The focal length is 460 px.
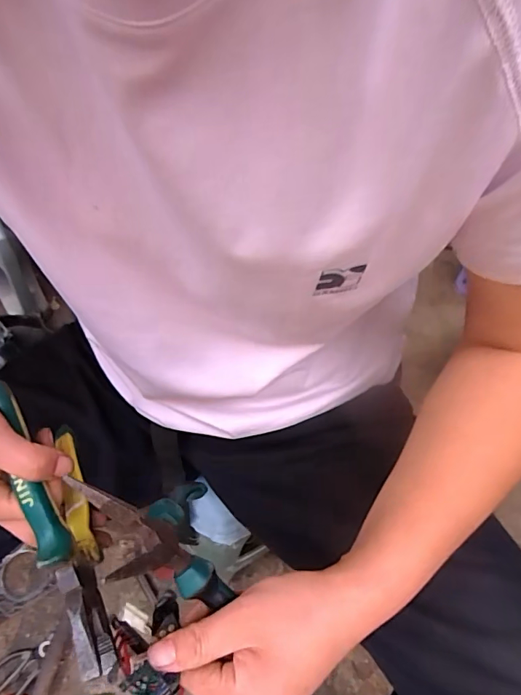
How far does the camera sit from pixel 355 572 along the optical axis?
249 mm

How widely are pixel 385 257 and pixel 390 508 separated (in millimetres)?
149

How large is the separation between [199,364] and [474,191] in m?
0.206

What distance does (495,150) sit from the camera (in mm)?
183

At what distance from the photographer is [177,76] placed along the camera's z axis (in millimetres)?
172

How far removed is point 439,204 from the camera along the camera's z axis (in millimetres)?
204

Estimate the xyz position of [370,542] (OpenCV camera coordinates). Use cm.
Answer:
(6.3, 11.7, 26.5)

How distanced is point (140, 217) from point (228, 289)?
0.209 feet

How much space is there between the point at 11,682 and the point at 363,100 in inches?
33.21

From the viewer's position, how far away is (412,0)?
0.544 ft

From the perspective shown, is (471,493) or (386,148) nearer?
(386,148)

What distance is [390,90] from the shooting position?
178mm

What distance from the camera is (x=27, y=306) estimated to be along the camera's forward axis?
3.180ft

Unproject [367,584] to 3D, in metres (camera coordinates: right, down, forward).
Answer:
(0.057, 0.132, 0.243)

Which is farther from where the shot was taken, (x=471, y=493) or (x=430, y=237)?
(x=471, y=493)

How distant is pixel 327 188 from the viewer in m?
0.203

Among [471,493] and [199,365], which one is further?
[199,365]

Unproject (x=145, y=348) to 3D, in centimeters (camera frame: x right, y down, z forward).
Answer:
(-8.6, 0.3, 32.4)

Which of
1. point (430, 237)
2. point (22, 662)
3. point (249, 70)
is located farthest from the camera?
point (22, 662)

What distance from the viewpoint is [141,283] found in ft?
0.973

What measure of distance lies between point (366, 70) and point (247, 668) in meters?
0.267

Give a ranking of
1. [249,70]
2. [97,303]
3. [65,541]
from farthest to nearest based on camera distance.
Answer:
[97,303] > [65,541] > [249,70]

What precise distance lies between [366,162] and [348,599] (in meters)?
0.212
